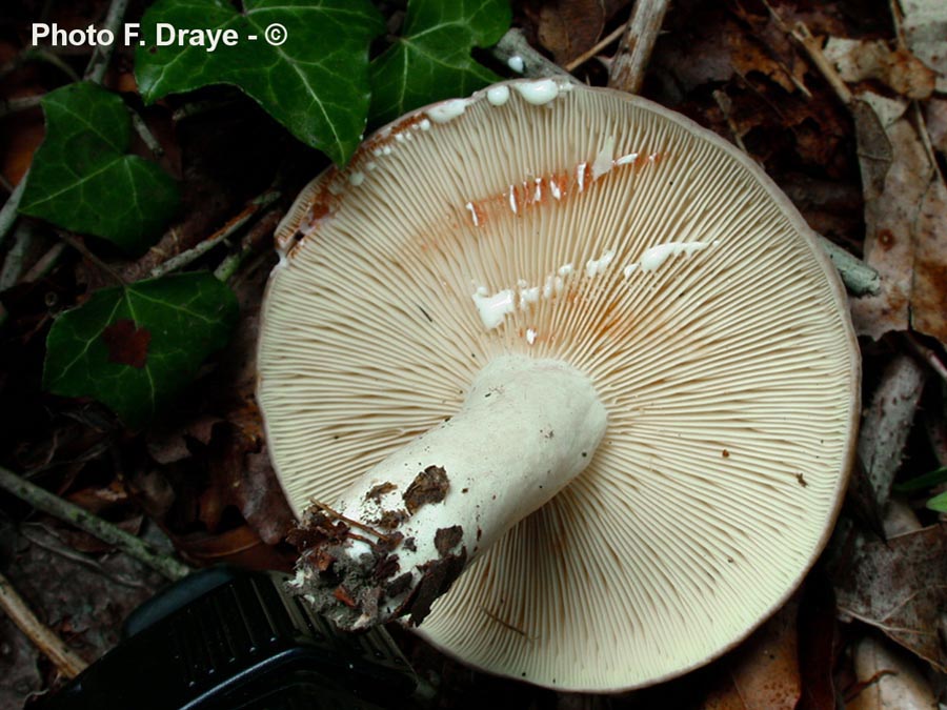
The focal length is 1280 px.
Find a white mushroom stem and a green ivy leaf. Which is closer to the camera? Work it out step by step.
White mushroom stem: at (448, 492), depth: about 18.4 cm
Green ivy leaf: at (138, 342), depth: about 21.9 cm
Compare the depths: 18.4 < 21.9
Closer to the camera: white mushroom stem
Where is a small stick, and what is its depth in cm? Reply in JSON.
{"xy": [216, 235], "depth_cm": 23.0}
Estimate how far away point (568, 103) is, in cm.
19.5
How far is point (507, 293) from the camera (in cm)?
20.4
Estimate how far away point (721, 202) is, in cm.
19.1
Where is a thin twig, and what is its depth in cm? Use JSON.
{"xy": [75, 555], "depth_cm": 23.0}
